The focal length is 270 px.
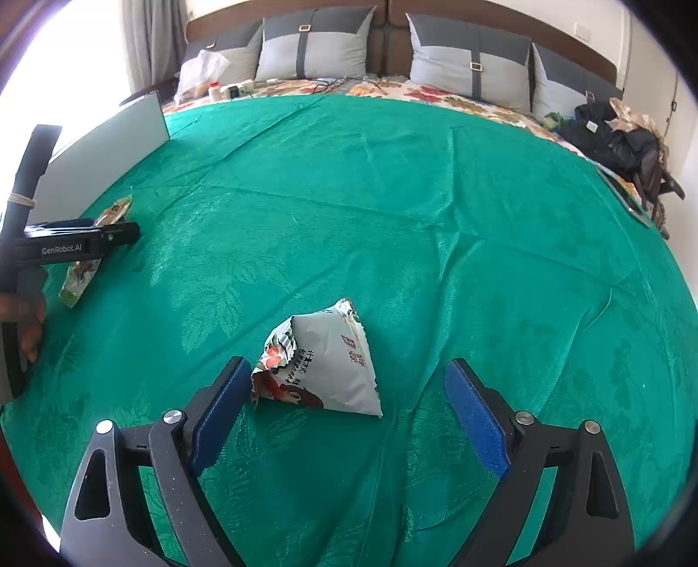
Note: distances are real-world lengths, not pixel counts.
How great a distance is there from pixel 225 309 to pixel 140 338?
0.197 ft

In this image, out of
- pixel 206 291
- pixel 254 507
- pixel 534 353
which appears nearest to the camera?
pixel 254 507

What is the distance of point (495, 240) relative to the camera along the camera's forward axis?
0.17m

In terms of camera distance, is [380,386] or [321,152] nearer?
[380,386]

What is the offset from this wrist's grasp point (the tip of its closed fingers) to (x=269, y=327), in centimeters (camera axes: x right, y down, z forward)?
(-3.9, -1.7, 0.1)

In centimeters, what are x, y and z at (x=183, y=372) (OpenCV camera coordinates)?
(-8.2, 4.2, 11.4)

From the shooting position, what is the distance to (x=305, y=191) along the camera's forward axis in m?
0.20

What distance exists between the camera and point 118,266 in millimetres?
160

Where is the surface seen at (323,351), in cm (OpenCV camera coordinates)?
(-0.8, 2.4, 10.2)

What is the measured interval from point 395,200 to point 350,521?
0.658 feet

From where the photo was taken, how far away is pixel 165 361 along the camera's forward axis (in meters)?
0.12

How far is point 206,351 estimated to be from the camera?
12.2 cm

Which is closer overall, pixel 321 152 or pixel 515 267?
pixel 515 267

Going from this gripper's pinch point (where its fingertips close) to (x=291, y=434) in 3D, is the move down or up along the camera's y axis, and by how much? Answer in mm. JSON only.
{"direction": "down", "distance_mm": 24}

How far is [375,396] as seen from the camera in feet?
0.34

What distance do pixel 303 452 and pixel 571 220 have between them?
0.973ft

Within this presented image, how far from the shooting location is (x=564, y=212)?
0.656ft

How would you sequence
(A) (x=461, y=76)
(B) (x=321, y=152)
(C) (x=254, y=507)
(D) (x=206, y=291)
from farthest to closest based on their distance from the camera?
(A) (x=461, y=76)
(B) (x=321, y=152)
(D) (x=206, y=291)
(C) (x=254, y=507)

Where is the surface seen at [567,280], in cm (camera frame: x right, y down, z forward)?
(16.2, -0.7, 14.7)

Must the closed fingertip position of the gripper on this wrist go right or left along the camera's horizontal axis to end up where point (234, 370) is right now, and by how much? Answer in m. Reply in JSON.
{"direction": "left", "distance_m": 0.044}

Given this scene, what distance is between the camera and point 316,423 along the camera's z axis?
0.10m

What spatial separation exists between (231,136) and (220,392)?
0.35 m

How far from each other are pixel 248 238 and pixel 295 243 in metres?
0.03

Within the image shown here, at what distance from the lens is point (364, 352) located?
106 mm

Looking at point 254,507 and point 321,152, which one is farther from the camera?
point 321,152

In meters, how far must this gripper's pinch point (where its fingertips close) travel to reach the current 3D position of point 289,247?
0.08

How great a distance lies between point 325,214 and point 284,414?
0.13 meters
